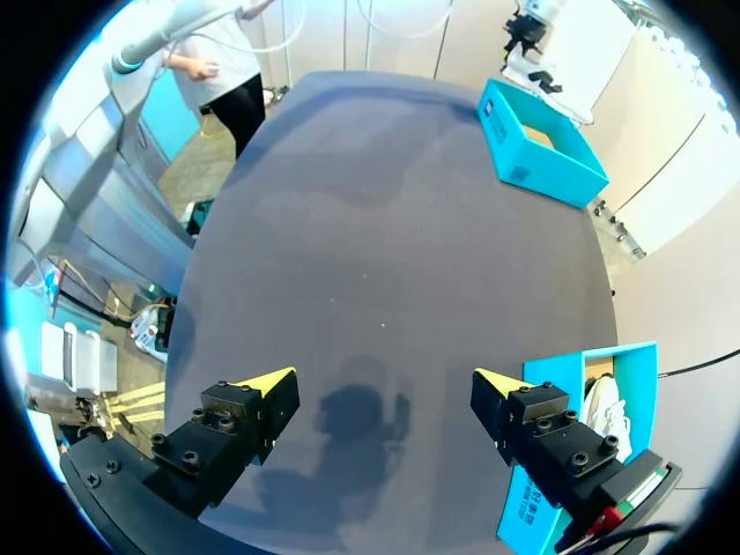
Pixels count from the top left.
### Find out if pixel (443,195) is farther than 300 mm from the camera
yes

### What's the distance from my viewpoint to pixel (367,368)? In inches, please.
13.4 in

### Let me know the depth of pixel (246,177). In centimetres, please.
45.0 cm

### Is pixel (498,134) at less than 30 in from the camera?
yes

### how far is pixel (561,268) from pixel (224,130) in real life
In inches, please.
106.6 in

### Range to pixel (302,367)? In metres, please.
0.333 m

